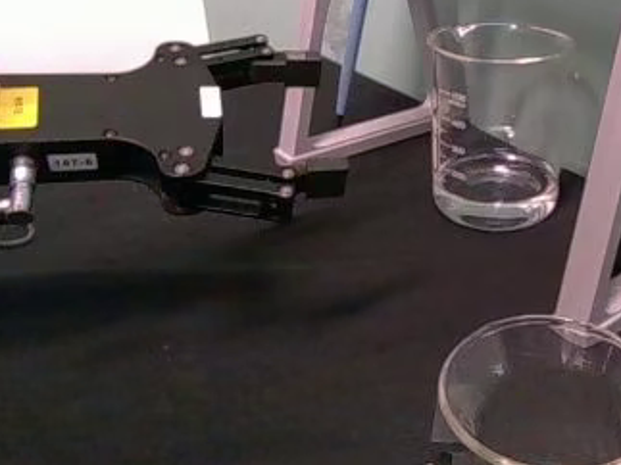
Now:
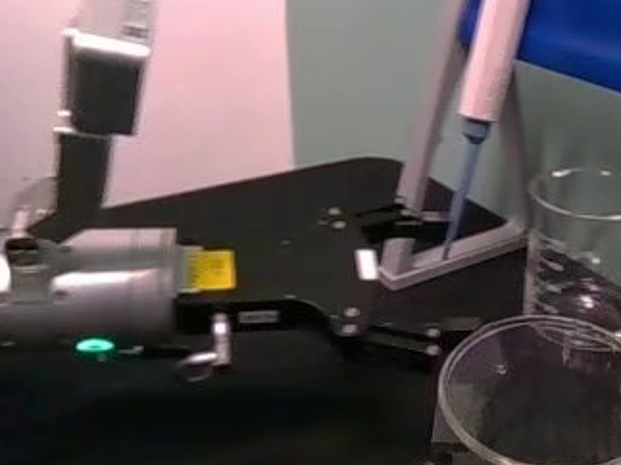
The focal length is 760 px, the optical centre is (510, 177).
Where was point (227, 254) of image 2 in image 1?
[32, 91]
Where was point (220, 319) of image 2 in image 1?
[20, 163]
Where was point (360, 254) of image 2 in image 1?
[203, 92]
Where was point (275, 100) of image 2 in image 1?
[187, 3]
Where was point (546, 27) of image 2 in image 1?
out of view
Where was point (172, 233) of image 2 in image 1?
out of view
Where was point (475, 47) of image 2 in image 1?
out of view
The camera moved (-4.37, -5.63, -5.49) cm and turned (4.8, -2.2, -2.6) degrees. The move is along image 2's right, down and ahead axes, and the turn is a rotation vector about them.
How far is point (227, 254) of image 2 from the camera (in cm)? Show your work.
Match in image 1: (32, 91)
Lens distortion: small
With the camera's turn undone = (32, 91) rotated by (-4.8, 2.2, 2.6) degrees = (78, 136)
Shift in x = 78 - 227 = -149 px
Pixels from centre = 78 - 510 = -432 px
Depth = (focal length * move right - pixels from centre * move ahead) / shift = (760 * (-4.37) - (-432) * (-5.49)) / (-149) = (-3321.2 - 2371.68) / (-149) = -5692.88 / (-149) = 38.2 cm
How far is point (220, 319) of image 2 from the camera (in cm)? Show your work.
Match in image 1: (20, 163)
Lens distortion: small
With the camera's turn undone = (20, 163) rotated by (-4.8, 2.2, 2.6) degrees = (60, 205)
Shift in x = 60 - 220 = -160 px
Pixels from centre = 60 - 510 = -450 px
Depth = (focal length * move right - pixels from centre * move ahead) / shift = (760 * (-4.37) - (-450) * (-5.49)) / (-160) = (-3321.2 - 2470.5) / (-160) = -5791.7 / (-160) = 36.2 cm
